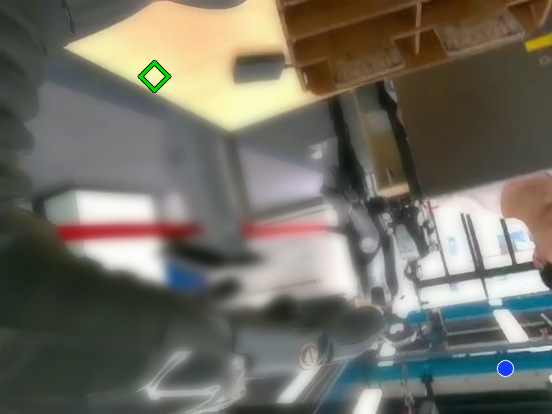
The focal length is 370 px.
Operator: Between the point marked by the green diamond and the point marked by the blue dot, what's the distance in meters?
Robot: Approximately 4.58 m.
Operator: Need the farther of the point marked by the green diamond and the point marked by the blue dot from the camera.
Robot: The point marked by the blue dot.
